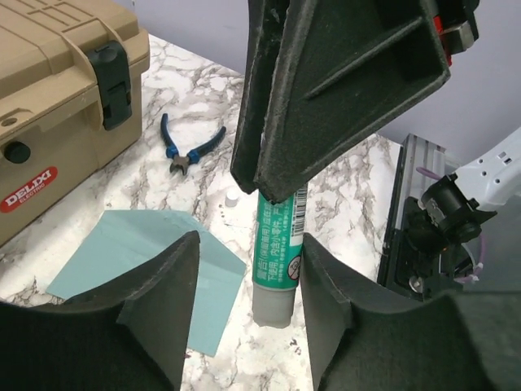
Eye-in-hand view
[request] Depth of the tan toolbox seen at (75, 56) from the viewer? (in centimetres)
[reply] 34.7
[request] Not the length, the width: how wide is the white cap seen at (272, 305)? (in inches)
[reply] 0.6
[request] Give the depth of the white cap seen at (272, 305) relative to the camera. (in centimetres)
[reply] 12.5
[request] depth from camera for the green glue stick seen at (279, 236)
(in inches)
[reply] 4.7
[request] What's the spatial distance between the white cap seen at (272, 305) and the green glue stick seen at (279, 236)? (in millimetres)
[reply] 28
